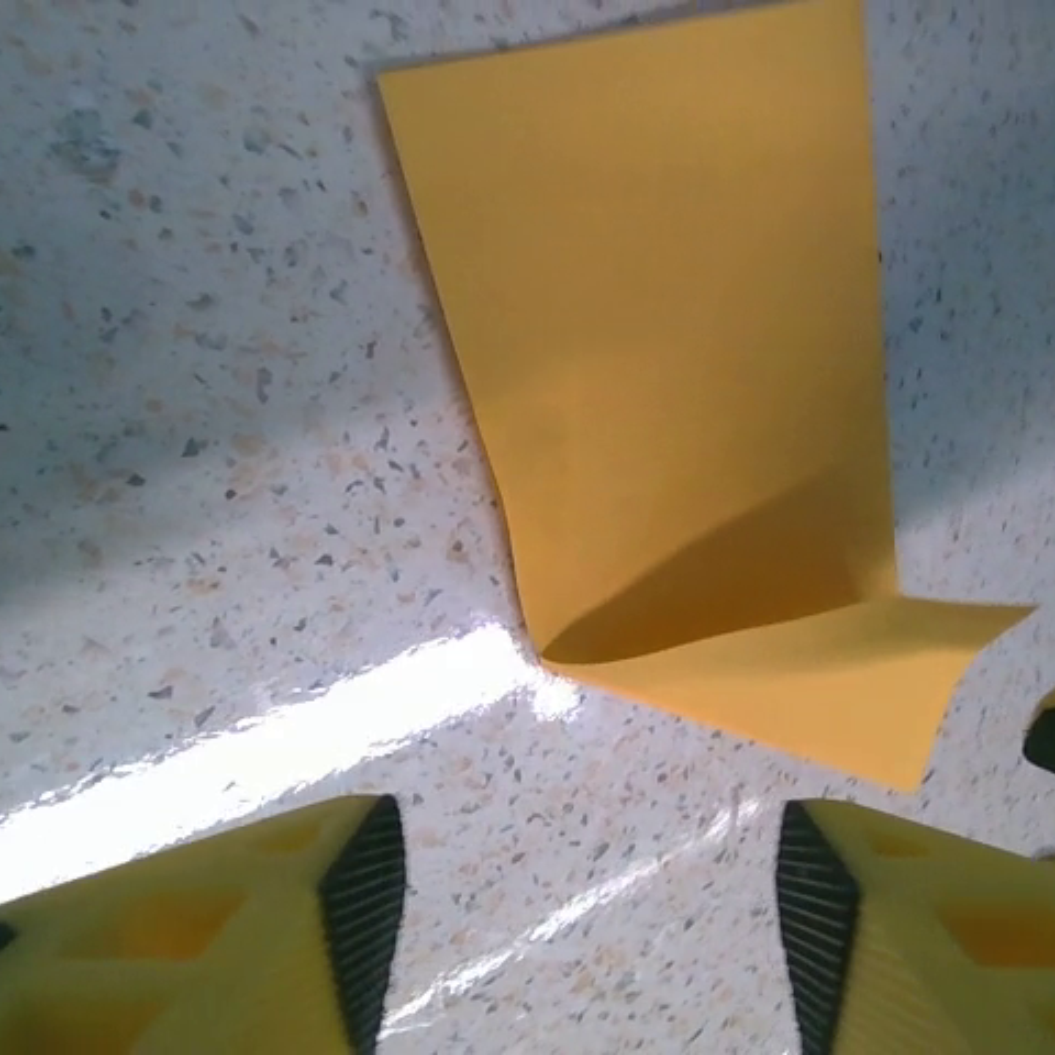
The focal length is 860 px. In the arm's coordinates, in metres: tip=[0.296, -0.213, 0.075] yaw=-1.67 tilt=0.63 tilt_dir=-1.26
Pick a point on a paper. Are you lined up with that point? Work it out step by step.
Paper: pixel (645, 203)
Where the gripper would land if lowered vertically: (378, 653)
Gap right in the picture ~ 0.053 m
Gap up in the picture ~ 0.076 m
Picture right, in the arm's axes = (cos(yaw), sin(yaw)) = (cos(-1.67), sin(-1.67)) = (-0.099, -0.995)
Picture up, in the arm's axes = (-sin(yaw), cos(yaw)) = (0.995, -0.099)
Move = gap right * picture right + gap up * picture up = 0.053 * (-0.099, -0.995) + 0.076 * (0.995, -0.099) = (0.070, -0.060) m
Goal = tip + move = (0.296, -0.213) + (0.070, -0.060) = (0.366, -0.273) m
Distance to move = sqrt(0.070**2 + (-0.060)**2) = 0.092 m
Lined up (within 0.02 m)? 0.092 >= 0.02, so no
